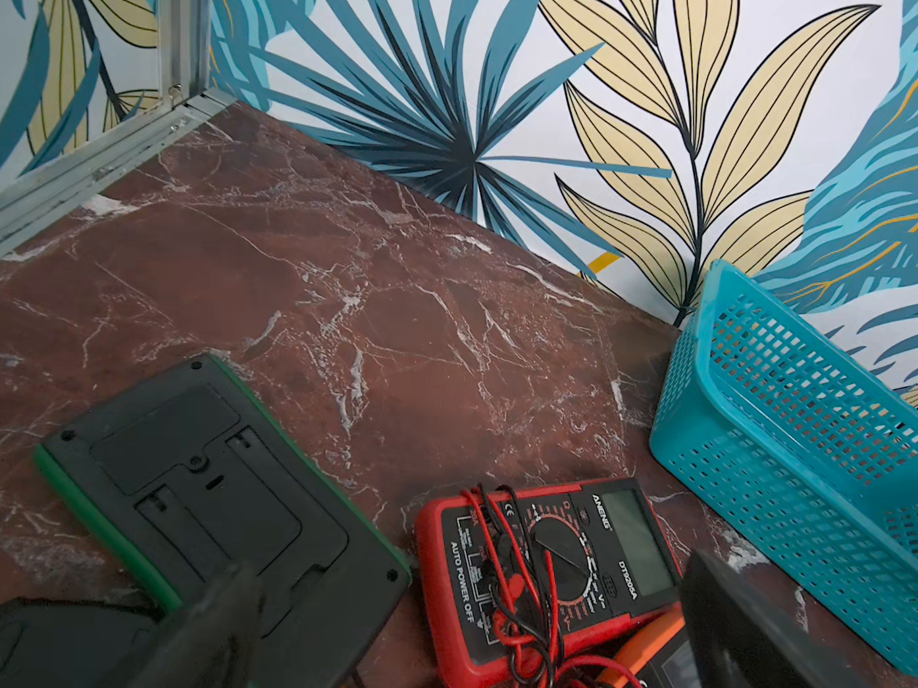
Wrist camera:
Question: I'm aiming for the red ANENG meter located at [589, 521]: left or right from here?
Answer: right

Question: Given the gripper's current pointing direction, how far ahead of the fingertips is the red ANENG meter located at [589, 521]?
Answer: approximately 14.6 centimeters

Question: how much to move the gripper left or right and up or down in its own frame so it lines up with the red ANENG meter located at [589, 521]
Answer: 7.9 centimeters right, then 15.6 centimeters down

